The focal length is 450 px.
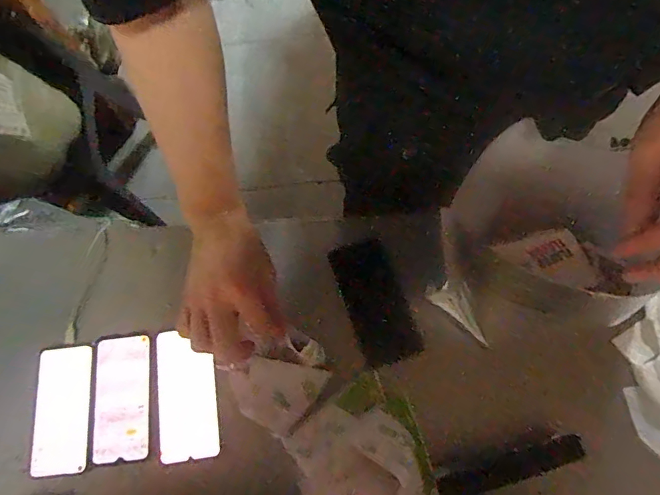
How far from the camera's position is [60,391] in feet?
1.869

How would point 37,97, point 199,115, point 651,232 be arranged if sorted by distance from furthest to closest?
point 37,97 > point 199,115 > point 651,232

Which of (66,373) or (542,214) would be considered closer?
(542,214)

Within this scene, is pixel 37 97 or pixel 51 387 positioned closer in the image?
pixel 51 387

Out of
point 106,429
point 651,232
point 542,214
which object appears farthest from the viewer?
point 106,429

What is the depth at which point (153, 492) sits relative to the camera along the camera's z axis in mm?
559

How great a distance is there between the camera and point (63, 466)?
53.7 cm

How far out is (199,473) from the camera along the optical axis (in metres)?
0.574

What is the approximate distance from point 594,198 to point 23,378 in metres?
0.712

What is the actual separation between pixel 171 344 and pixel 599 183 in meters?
0.535

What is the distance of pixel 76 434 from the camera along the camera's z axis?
551 millimetres

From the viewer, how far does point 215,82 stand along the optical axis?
43.9cm

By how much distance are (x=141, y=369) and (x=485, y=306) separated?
43.8cm

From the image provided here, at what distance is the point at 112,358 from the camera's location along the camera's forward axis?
578mm

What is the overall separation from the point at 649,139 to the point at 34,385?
70.9 cm

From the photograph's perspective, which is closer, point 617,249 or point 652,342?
point 617,249

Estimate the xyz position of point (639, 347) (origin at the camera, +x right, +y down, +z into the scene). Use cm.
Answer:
(39.1, 12.6, 57.0)

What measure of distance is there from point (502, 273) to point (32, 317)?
61.1 centimetres

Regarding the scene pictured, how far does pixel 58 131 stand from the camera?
107.1 centimetres

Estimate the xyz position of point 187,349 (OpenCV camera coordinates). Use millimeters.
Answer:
(-184, 132, 579)

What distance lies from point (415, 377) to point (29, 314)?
520mm

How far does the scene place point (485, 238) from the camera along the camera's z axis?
0.522m

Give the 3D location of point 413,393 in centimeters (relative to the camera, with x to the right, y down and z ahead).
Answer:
(10.0, 17.4, 53.7)
